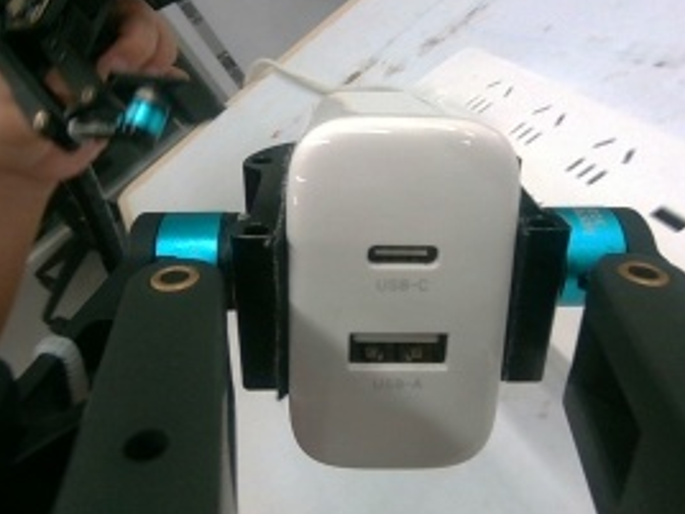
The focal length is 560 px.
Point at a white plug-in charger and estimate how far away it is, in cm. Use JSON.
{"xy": [402, 198], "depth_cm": 8.0}
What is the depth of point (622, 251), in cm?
8.5
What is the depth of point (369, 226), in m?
0.081
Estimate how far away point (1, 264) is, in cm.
33.6
